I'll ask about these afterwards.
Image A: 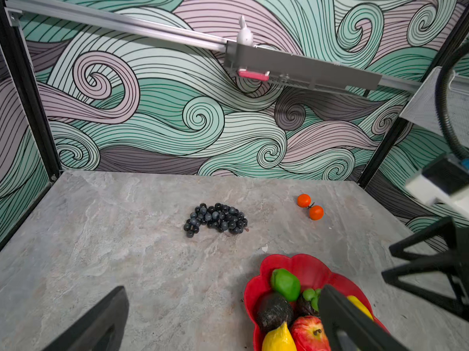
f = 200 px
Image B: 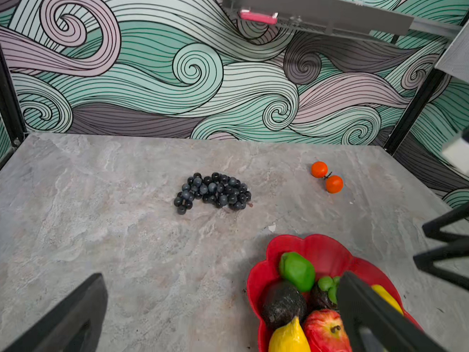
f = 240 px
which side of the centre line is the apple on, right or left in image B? right
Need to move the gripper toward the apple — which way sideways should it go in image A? right
